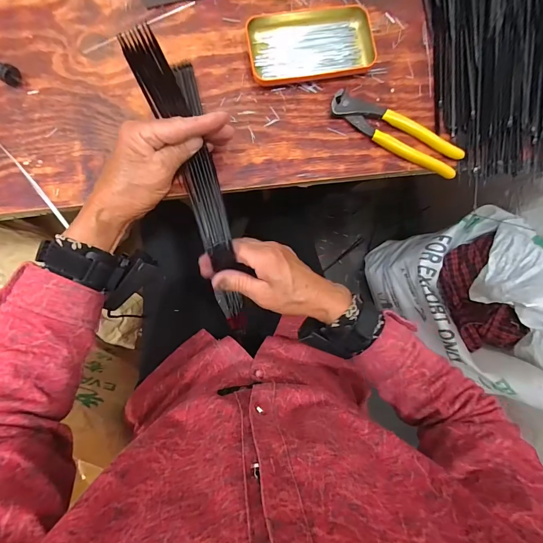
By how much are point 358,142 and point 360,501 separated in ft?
1.156

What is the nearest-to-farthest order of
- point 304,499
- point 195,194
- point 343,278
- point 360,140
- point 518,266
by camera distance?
point 304,499
point 195,194
point 360,140
point 518,266
point 343,278

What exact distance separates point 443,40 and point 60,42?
1.499 feet

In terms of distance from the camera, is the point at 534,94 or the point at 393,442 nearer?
the point at 393,442

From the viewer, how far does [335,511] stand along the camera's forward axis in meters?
0.188

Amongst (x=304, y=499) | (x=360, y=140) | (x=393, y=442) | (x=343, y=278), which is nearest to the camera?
(x=304, y=499)

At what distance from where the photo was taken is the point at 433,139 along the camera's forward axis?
374mm

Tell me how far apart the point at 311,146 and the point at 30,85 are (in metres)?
0.325

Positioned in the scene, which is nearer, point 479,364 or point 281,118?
point 281,118

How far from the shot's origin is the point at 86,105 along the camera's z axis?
1.177ft

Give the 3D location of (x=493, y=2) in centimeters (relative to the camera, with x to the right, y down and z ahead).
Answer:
(26.4, -32.0, 37.6)

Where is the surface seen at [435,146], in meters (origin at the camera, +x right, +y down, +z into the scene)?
(0.196, -0.149, 0.378)

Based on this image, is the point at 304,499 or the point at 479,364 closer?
the point at 304,499

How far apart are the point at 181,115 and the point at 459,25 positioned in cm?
36.0

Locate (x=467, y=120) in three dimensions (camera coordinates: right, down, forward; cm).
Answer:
(23.6, -18.1, 38.0)

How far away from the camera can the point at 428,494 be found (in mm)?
229

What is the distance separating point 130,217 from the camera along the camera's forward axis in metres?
0.306

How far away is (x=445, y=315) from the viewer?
0.755m

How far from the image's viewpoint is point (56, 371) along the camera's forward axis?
0.282 metres

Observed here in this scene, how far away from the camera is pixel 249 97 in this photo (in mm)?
373

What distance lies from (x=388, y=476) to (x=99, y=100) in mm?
467

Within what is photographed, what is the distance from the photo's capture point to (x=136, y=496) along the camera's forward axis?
228 mm

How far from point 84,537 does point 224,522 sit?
8.3 centimetres
